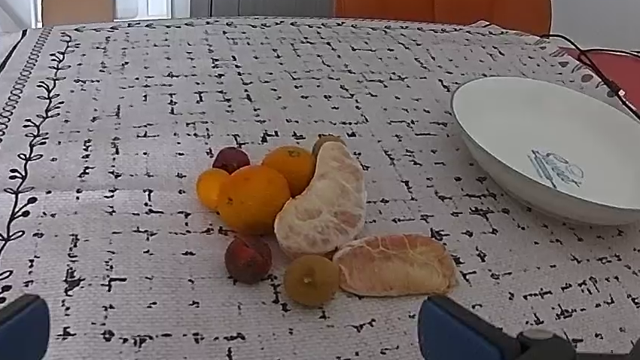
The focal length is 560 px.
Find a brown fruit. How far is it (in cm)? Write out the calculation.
Position in the image: (311, 280)
Opposite edges: (284, 281), (339, 281)
Size in the image = 339 - 284 = 55 px
Real size ≈ 2.8 cm
Depth = focal length · real size / size in the image = 560 · 2.8 / 55 = 28.5 cm
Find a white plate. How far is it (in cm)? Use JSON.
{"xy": [558, 147], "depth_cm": 42.5}
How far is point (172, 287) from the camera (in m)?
0.286
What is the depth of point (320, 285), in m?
0.275
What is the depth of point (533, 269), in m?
0.305
